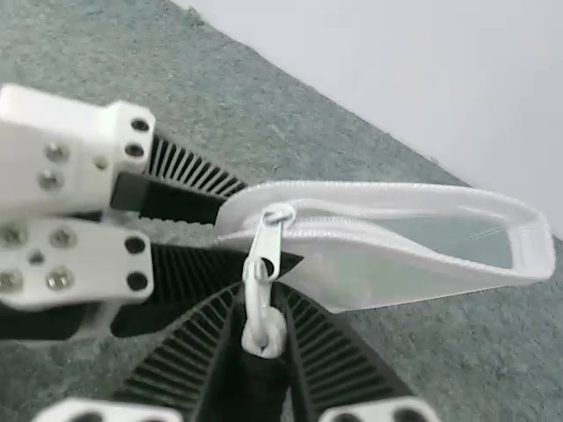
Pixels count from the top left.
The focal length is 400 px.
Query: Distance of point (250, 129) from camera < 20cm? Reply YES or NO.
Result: NO.
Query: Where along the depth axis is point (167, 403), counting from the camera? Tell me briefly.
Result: 7.8cm or so.
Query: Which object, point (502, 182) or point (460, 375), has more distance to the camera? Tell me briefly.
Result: point (502, 182)
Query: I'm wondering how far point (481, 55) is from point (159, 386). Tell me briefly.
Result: 47.4cm or so.
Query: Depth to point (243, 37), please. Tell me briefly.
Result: The depth is 59.8cm.
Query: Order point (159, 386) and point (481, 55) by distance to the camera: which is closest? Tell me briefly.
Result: Point (159, 386) sits closer.
